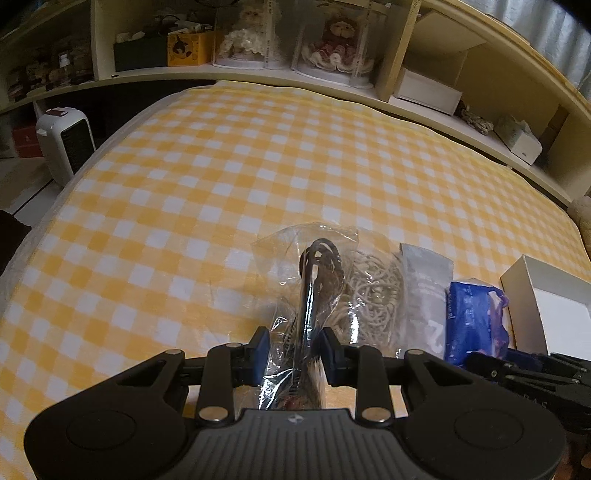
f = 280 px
Operator: Could you check which is nearer to the camera, point (284, 59) or point (140, 237)?
Robot: Point (140, 237), I think.
Operator: how far is point (387, 362) from point (284, 59) in real life
Robot: Estimated: 65.2cm.
Operator: Measure how far point (373, 129) and point (468, 161) are from each other.
Robot: roughly 21.3cm
